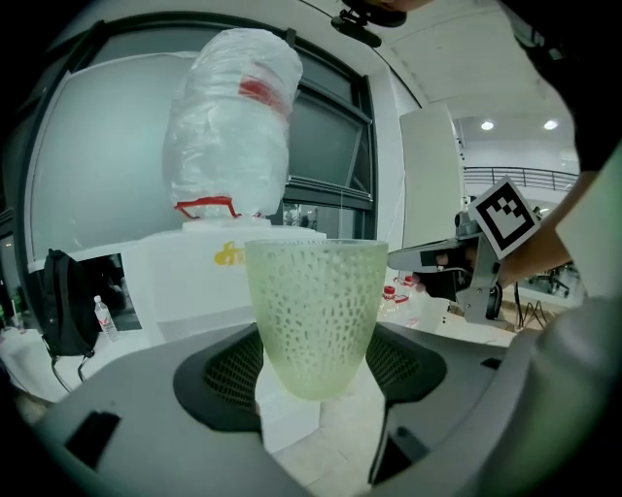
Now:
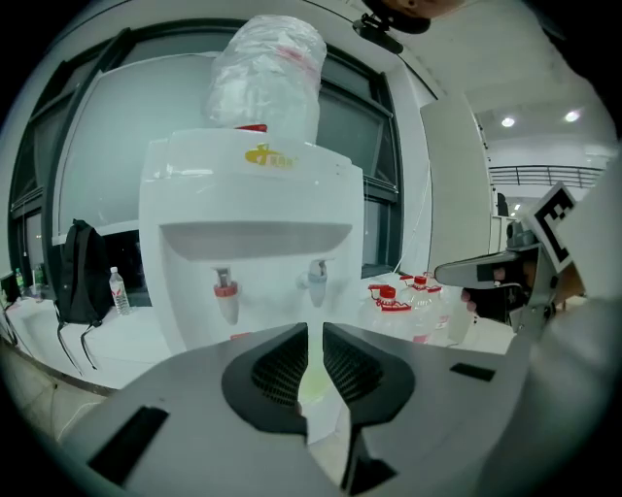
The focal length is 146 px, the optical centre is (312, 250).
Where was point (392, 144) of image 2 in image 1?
[369, 152]
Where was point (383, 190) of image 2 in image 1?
[358, 200]
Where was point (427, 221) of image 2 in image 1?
[398, 231]
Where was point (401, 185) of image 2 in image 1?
[376, 193]
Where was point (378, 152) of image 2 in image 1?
[355, 160]
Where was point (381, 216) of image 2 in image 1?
[356, 224]
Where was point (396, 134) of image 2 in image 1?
[373, 141]
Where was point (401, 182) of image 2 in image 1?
[376, 190]
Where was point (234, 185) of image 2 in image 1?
[209, 290]
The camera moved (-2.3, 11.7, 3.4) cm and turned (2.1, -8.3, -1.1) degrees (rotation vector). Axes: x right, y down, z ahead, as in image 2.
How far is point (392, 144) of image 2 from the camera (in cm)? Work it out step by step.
Match in image 1: (369, 152)
Lens distortion: too large to triangulate
Depth by eye ≈ 106.9 cm
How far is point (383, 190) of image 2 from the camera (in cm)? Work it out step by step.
Match in image 1: (358, 200)
Lens distortion: too large to triangulate
Depth by eye ≈ 105.1 cm
